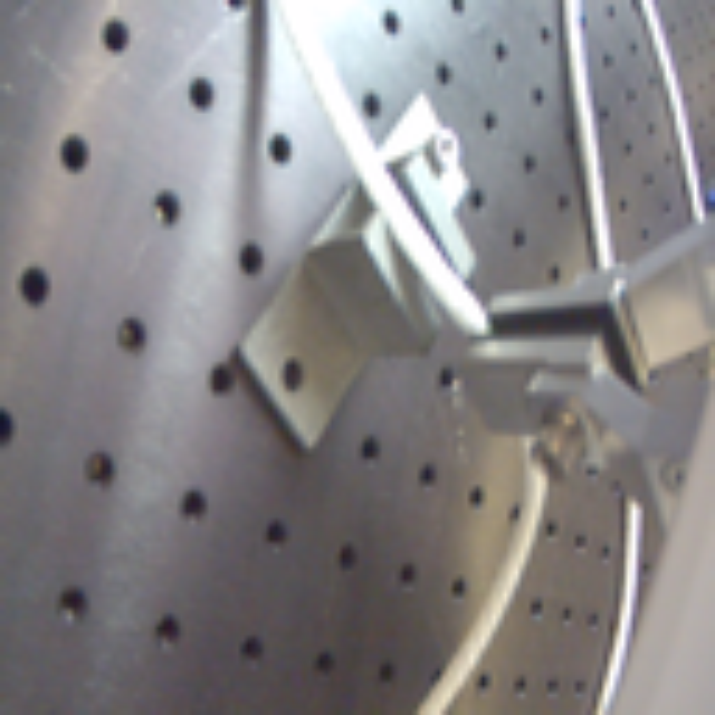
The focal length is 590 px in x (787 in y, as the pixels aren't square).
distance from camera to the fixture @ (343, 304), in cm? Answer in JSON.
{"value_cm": 15.8}
